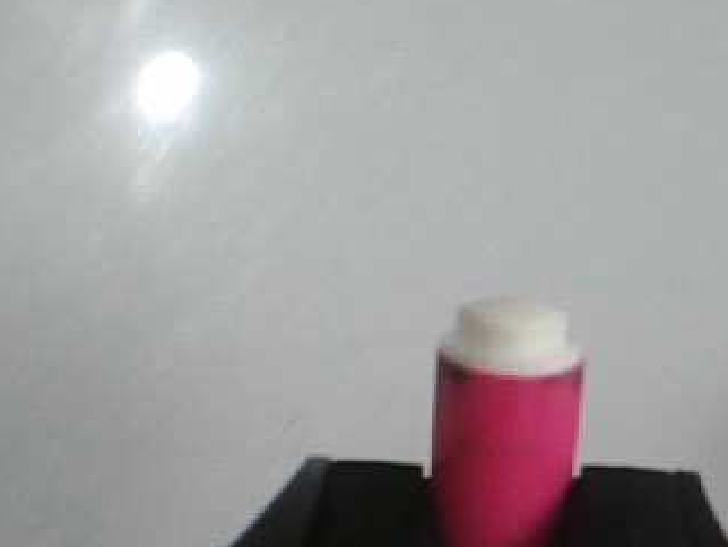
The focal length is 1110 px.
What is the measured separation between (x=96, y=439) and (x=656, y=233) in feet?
0.51

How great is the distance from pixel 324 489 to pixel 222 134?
206mm

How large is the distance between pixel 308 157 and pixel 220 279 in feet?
0.13

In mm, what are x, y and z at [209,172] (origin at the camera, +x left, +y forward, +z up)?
(41, 305, 27)

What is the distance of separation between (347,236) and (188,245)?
0.135ft

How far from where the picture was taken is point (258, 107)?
310mm

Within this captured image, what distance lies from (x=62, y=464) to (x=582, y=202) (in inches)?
5.91

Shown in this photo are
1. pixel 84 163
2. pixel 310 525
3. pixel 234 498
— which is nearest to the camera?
pixel 310 525

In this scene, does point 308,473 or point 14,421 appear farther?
point 14,421

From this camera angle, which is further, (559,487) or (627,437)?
(627,437)

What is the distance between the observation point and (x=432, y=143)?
12.10 inches

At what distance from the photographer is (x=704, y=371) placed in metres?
0.29

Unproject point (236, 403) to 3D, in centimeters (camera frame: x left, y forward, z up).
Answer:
(3.2, 29.0, -3.3)

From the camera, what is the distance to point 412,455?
286 mm

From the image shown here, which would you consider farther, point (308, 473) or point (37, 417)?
point (37, 417)

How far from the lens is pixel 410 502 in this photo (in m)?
0.11

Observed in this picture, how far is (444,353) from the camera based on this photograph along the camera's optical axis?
0.362ft

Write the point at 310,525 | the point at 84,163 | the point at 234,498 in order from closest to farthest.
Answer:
the point at 310,525
the point at 234,498
the point at 84,163

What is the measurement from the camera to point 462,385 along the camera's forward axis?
107 millimetres

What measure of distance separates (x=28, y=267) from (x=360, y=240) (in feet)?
0.28

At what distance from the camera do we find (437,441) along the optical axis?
0.367ft

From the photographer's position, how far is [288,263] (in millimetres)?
299

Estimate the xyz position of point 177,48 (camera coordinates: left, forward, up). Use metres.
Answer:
(0.050, 0.314, 0.061)
